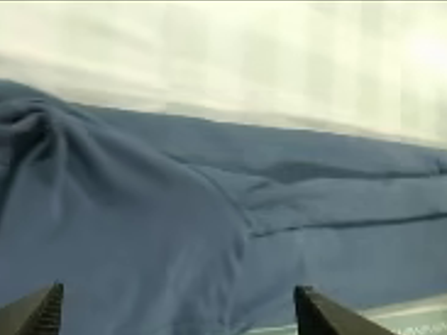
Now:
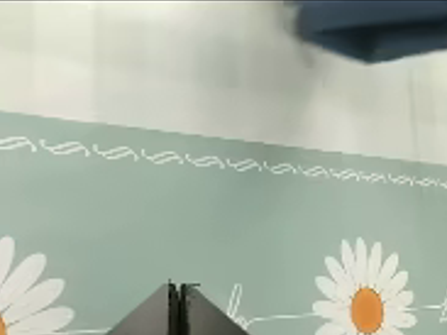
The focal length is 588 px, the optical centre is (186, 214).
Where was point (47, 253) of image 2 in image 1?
out of view
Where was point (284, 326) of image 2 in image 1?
out of view
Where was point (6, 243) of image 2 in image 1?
out of view
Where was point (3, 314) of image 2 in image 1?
out of view
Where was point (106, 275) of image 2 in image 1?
out of view
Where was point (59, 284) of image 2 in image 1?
out of view
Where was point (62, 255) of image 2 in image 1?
out of view
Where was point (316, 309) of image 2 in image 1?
out of view
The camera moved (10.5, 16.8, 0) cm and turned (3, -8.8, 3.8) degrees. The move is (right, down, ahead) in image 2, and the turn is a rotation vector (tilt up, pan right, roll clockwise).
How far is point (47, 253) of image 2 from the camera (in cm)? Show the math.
In image 1: out of view, so can't triangulate
Depth by eye ≈ 35.5 cm
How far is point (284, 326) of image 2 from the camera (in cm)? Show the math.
In image 1: out of view, so can't triangulate
Depth by eye ≈ 44.1 cm
